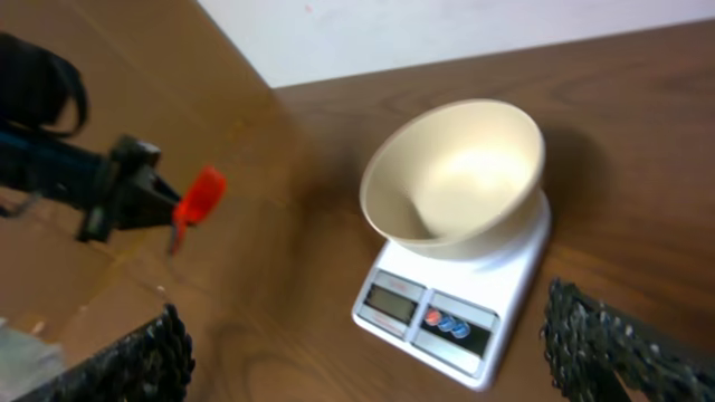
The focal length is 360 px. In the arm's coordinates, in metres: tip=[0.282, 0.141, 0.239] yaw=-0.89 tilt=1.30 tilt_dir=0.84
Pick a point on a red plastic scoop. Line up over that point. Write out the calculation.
Red plastic scoop: at (199, 201)
Spot straight below the gripper: below the image
Gap right in the image: about -0.218 m
Gap up in the image: about 0.222 m
Image right, in the arm's axes = (cos(yaw), sin(yaw)) = (cos(-0.89), sin(-0.89)) = (0.629, -0.777)
Image up, in the arm's axes = (-sin(yaw), cos(yaw)) = (0.777, 0.629)
Move = gap right * image right + gap up * image up = -0.218 * (0.629, -0.777) + 0.222 * (0.777, 0.629) = (0.035, 0.309) m
Target = tip + move = (0.282, 0.141) + (0.035, 0.309) = (0.317, 0.450) m
Length of the move = sqrt(0.035^2 + 0.309^2) = 0.311 m
Lined up before moving (within 0.02 m)? 0.311 >= 0.02, so no
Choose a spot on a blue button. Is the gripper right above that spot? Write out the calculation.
Blue button: at (445, 325)
Spot straight below the gripper: below the image
Gap right in the image: about -0.036 m
Gap up in the image: about 0.116 m
Image right, in the arm's axes = (cos(yaw), sin(yaw)) = (cos(-0.89), sin(-0.89)) = (0.629, -0.777)
Image up, in the arm's axes = (-sin(yaw), cos(yaw)) = (0.777, 0.629)
Move = gap right * image right + gap up * image up = -0.036 * (0.629, -0.777) + 0.116 * (0.777, 0.629) = (0.067, 0.101) m
Target = tip + move = (0.282, 0.141) + (0.067, 0.101) = (0.349, 0.242) m
Length of the move = sqrt(0.067^2 + 0.101^2) = 0.121 m
Lined up (within 0.02 m)? 0.121 >= 0.02, so no
